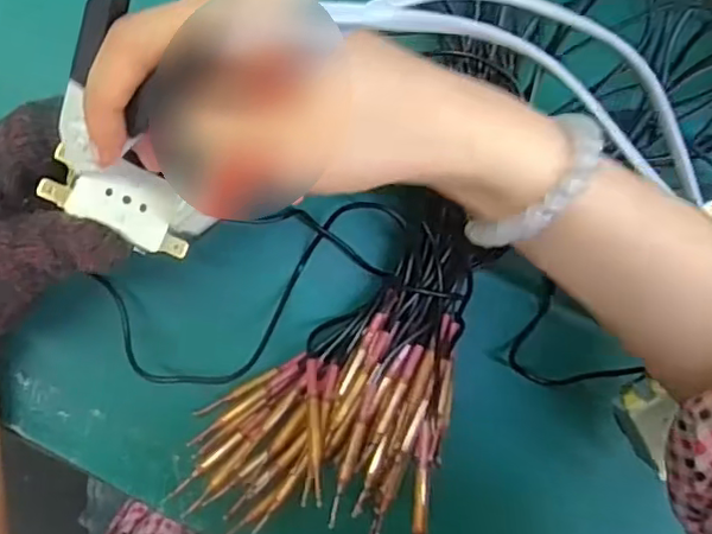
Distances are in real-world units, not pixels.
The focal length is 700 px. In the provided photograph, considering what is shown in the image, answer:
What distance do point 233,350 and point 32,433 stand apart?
0.11m

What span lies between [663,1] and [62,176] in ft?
1.05

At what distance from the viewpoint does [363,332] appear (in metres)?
0.35

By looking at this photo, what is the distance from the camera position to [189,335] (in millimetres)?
366

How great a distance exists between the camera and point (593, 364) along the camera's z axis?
39.5 cm

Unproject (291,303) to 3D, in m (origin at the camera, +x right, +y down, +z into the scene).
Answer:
(-0.036, 0.018, 0.369)

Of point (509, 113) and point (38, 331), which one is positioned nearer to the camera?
point (509, 113)

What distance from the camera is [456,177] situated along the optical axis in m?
0.24

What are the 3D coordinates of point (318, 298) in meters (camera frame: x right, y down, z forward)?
(-0.022, 0.015, 0.371)

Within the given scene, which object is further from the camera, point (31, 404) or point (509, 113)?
point (31, 404)

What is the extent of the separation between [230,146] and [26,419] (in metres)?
0.21

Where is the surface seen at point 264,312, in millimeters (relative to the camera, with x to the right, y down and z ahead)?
(-51, 23, 370)

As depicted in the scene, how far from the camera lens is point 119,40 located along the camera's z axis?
0.19 meters

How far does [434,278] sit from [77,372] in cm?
18.5

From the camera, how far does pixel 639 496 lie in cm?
39.3

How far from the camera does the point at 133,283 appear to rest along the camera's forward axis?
35.6 centimetres

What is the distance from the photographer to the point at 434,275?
0.35m

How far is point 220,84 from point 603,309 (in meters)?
0.17

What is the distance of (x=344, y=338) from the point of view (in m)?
0.36
